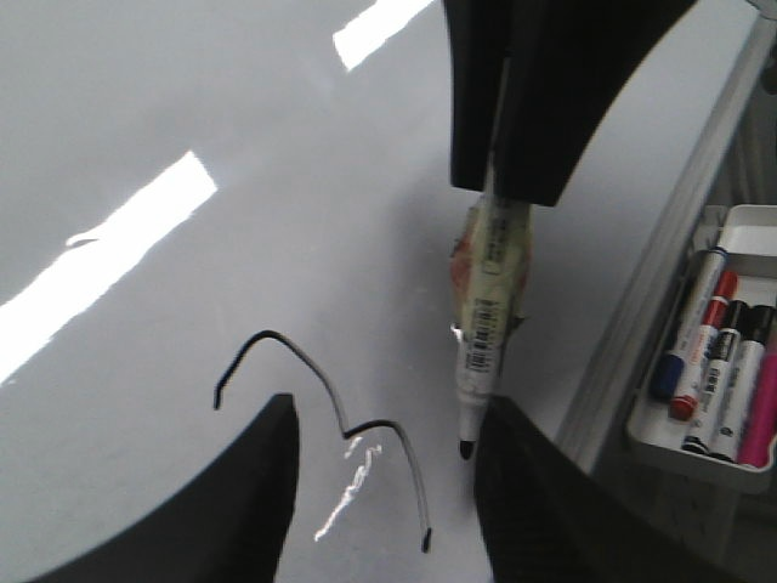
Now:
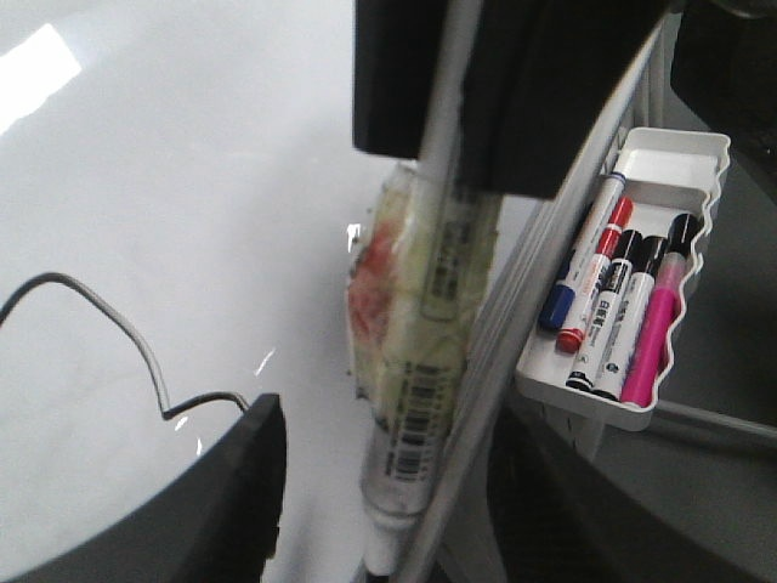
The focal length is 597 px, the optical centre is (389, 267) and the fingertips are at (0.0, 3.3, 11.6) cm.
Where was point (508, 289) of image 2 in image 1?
[610, 350]
